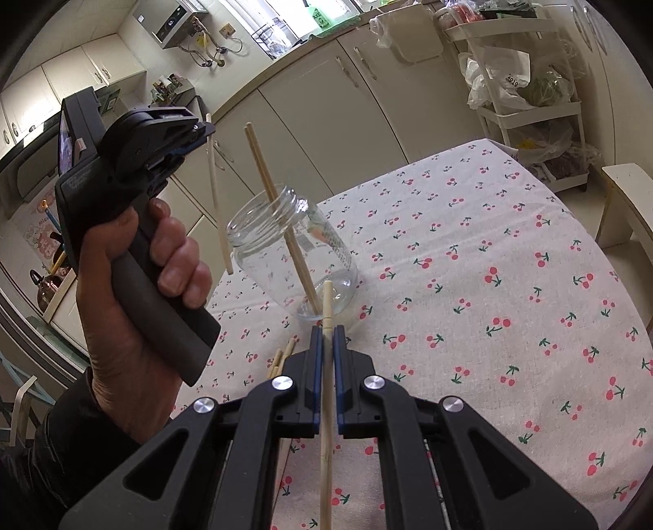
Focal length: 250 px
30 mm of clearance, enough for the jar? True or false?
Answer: false
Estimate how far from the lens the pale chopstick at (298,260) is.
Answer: 189 mm
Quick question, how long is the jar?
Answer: 129 mm
